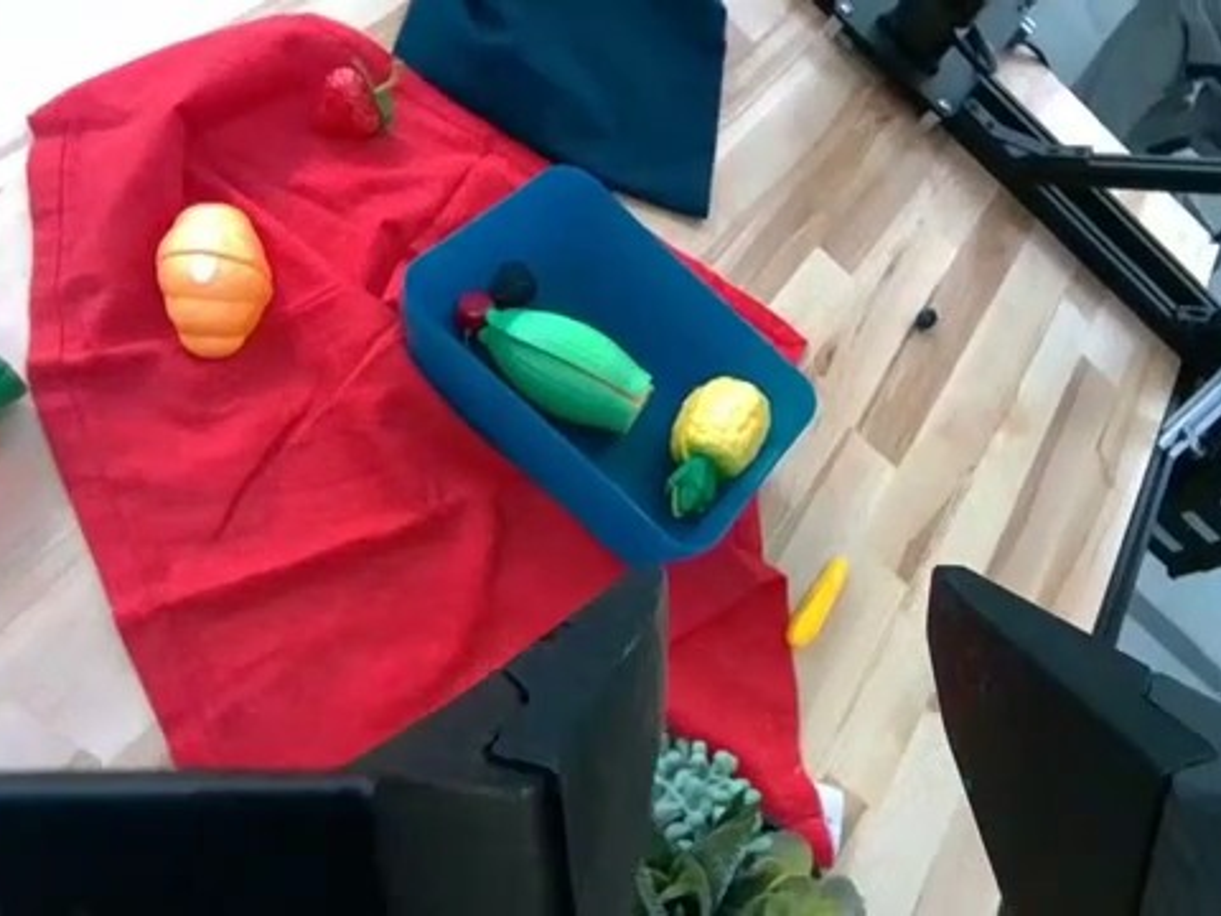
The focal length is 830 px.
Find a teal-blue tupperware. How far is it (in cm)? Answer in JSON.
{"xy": [619, 263], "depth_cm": 45.2}
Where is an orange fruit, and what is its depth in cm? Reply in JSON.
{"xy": [214, 270], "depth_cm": 36.0}
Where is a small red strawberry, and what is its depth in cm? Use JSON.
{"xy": [357, 95], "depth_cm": 43.0}
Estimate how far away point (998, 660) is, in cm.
8.4
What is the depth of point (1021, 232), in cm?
69.7
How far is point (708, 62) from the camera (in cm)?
58.9
